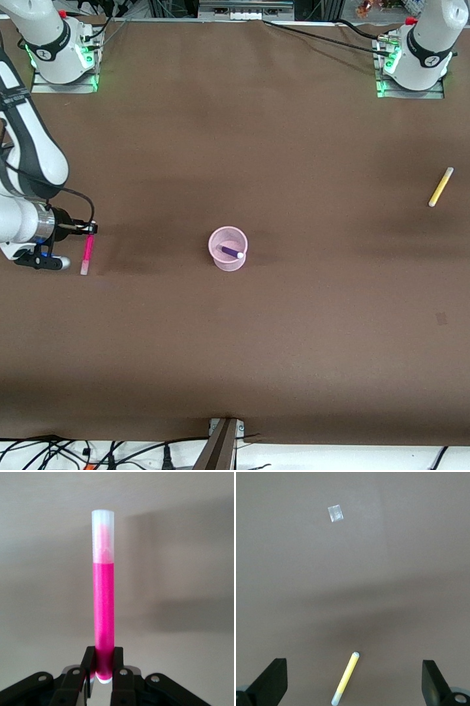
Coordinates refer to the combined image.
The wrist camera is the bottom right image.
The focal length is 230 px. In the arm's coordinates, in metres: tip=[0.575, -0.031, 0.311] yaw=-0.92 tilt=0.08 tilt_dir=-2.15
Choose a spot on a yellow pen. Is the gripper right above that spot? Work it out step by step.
Yellow pen: pixel (345, 679)
Going straight down, the gripper lands at: (360, 583)
Error right in the image ≈ -0.038 m
Error up in the image ≈ -0.210 m
Image right, in the arm's axes = (cos(yaw), sin(yaw)) = (cos(-0.92), sin(-0.92)) = (0.606, -0.796)
Image up, in the arm's axes = (-sin(yaw), cos(yaw)) = (0.796, 0.606)
Move = error right × image right + error up × image up = -0.038 × (0.606, -0.796) + (-0.210) × (0.796, 0.606) = (-0.190, -0.097) m
Goal = tip + move = (0.575, -0.031) + (-0.190, -0.097) = (0.385, -0.128) m
Length of the move = √((-0.190)² + (-0.097)²) = 0.213 m
Lined up (within 0.02 m)? 0.213 ≥ 0.02, so no
